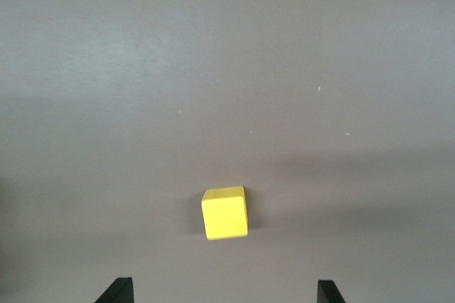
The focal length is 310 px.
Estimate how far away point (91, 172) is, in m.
0.405
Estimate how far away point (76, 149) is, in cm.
39.8
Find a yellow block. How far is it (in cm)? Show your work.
Pixel: (224, 208)
Opposite edges: (203, 215), (246, 210)
Size in pixels = √((246 − 203)² + (215 − 210)²) = 43 px
Real size ≈ 5.0 cm
Depth = focal length × real size ÷ size in pixels = 310 × 5.0 ÷ 43 = 36.0 cm
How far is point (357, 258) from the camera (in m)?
0.431
